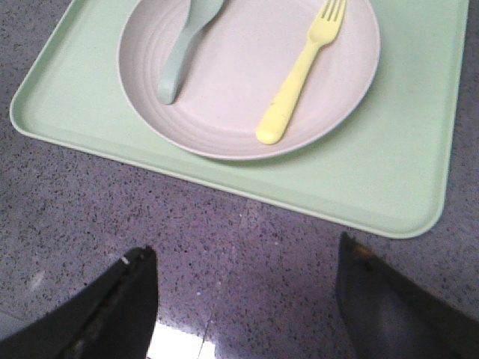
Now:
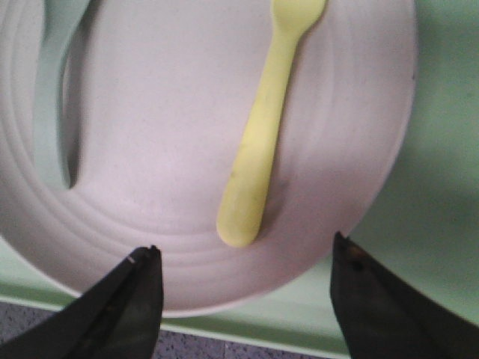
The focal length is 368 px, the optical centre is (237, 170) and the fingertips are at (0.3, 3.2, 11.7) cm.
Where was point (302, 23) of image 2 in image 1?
[323, 41]
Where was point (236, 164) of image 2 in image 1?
[275, 99]
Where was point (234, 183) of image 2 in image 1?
[272, 107]
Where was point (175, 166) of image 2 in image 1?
[236, 100]
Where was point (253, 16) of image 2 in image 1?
[297, 38]
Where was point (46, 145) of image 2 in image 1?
[169, 78]
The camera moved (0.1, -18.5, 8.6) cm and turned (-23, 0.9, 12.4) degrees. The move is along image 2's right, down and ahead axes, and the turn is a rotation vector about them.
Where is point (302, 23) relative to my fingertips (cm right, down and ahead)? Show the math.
In image 1: (323, 41)
Lens distortion: small
Corrected for the turn = (323, 41) rotated by (23, -0.9, -12.4) degrees = (283, -185)
Parallax in y = -185 - 23 = -208 px
Pixels from centre = -185 - 170 = -355 px
Depth = (focal length · move down - pixels from centre · move ahead) / parallax = (368 · (-18.5) - (-355) · 8.6) / (-208) = (-6808 - (-3053)) / (-208) = -3755 / (-208) = 18.1 cm
Right of the camera = (x - centre x) · depth / focal length = (302 - 237) · 18.1 / 368 = 3.2 cm
Down from the camera = (y - centre y) · depth / focal length = (23 - 170) · 18.1 / 368 = -7.2 cm
Offset = (right, down, depth) - fingertips = (3.2, -7.2, 18.1) - (0.3, 3.2, 11.7) = (2.9, -10.4, 6.4) cm
Would the fingertips close on that exact spot? no
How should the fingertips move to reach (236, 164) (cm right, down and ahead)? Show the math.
In image 1: (275, 99)
Lens distortion: small
Corrected for the turn = (275, 99) rotated by (23, -0.9, -12.4) degrees = (238, -84)
Parallax in y = -84 - 164 = -248 px
Pixels from centre = -84 - 170 = -254 px
Depth = (focal length · move down - pixels from centre · move ahead) / parallax = (368 · (-18.5) - (-254) · 8.6) / (-248) = (-6808 - (-2184.4)) / (-248) = -4623.6 / (-248) = 18.6 cm
Right of the camera = (x - centre x) · depth / focal length = (236 - 237) · 18.6 / 368 = -0.1 cm
Down from the camera = (y - centre y) · depth / focal length = (164 - 170) · 18.6 / 368 = -0.3 cm
Offset = (right, down, depth) - fingertips = (-0.1, -0.3, 18.6) - (0.3, 3.2, 11.7) = (-0.4, -3.5, 6.9) cm
Would the fingertips close on that exact spot? no
